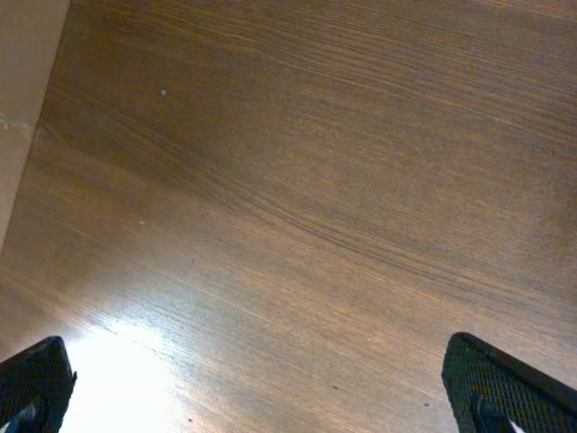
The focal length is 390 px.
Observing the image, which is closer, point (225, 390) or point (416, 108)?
point (416, 108)

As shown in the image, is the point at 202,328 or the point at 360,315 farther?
the point at 202,328

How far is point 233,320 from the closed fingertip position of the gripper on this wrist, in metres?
0.37

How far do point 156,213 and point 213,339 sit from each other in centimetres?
16.5

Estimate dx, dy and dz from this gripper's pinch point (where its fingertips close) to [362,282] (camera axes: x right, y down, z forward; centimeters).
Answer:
(8.4, 3.4, 31.9)

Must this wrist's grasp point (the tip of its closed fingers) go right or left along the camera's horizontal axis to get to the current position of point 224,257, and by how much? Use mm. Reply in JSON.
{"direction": "left", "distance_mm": 67}

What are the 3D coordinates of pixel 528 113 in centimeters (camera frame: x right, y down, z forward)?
(22.4, -9.6, 37.8)

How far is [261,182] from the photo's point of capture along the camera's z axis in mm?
434

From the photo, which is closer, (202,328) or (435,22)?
(435,22)

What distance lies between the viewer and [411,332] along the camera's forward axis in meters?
0.40

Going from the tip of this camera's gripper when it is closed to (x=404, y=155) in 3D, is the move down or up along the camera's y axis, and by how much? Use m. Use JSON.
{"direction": "up", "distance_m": 0.095}

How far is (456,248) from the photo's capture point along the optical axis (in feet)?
1.29

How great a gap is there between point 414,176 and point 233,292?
0.761 feet

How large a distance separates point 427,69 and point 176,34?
285mm

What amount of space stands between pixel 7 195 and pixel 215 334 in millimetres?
342

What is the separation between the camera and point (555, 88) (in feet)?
1.22

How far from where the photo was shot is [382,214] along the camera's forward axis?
1.337ft

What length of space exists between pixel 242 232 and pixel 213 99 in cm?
15.7

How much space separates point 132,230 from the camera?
0.47m

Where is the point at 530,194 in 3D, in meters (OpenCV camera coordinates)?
(0.226, -0.021, 0.379)

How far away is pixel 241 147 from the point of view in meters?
0.44

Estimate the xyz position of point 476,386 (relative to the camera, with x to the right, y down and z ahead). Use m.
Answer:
(0.040, 0.036, 0.086)

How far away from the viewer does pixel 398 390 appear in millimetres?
408

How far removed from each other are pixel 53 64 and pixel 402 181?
463 mm

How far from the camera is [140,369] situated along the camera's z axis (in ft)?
1.56
